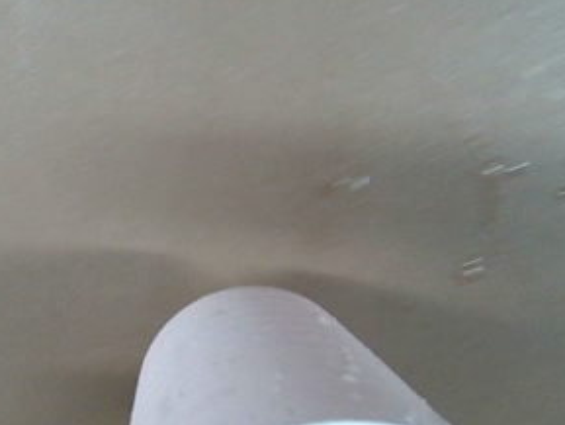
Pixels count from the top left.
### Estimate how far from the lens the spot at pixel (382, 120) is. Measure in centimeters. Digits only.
23.7

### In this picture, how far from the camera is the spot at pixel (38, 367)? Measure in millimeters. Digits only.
236

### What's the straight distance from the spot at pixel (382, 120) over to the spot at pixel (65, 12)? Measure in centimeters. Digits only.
10.0

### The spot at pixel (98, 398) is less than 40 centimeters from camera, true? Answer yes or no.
Yes

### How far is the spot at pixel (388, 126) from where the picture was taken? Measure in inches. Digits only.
9.4

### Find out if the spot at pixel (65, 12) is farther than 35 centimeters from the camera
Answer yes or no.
No

